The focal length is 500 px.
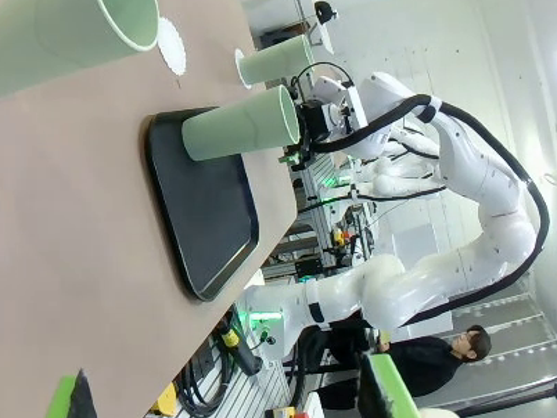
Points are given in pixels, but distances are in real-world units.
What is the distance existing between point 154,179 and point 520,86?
4702 mm

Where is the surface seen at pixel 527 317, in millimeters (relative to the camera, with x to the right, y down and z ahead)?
(2651, 1153, 4819)

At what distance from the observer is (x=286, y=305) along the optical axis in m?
1.183

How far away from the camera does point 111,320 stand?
0.470 m

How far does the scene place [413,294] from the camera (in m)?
1.061

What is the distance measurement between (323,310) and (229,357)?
0.858ft

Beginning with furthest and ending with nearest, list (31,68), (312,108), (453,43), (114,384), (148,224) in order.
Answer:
(453,43)
(312,108)
(148,224)
(114,384)
(31,68)

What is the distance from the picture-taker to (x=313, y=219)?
8.893 feet

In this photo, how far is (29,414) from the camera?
33.6 cm

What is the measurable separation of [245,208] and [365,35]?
177.95 inches

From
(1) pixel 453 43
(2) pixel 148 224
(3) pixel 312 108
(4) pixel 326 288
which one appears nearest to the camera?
(2) pixel 148 224

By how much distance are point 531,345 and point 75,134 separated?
16.147 feet

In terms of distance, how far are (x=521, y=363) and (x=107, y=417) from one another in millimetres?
4642

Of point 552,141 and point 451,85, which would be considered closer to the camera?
point 552,141

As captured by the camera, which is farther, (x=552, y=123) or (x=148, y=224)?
(x=552, y=123)

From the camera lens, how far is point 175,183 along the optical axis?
665 millimetres

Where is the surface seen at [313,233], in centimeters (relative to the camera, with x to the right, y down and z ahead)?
(20.5, 14.0, 289.9)

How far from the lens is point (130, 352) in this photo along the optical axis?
49.2 cm

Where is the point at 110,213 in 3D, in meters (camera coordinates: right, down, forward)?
(-0.176, 0.006, 0.507)

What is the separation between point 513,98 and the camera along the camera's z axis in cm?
465.0

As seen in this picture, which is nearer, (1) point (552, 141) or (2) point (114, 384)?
(2) point (114, 384)

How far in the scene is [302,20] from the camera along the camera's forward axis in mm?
4094

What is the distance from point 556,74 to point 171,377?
4025mm
